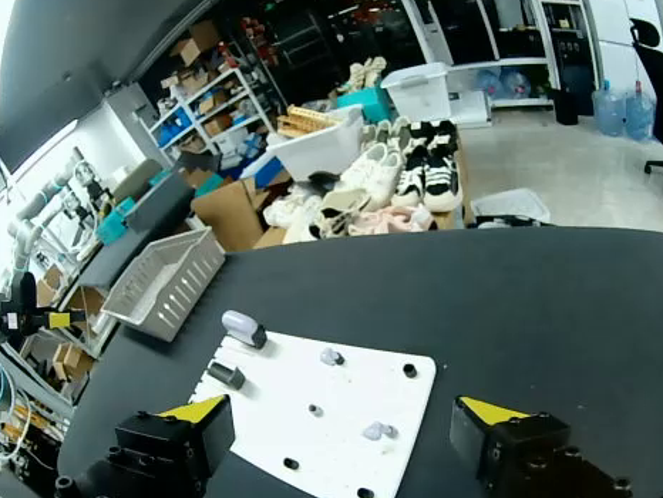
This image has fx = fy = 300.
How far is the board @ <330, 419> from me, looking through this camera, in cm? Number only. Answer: 25.4
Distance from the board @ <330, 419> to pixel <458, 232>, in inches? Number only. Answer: 11.2
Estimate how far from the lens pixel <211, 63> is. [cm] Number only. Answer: 300.1
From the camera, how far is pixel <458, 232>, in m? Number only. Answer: 0.382
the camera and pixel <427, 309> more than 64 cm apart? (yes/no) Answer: no
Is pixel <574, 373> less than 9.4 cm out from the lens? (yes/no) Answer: no
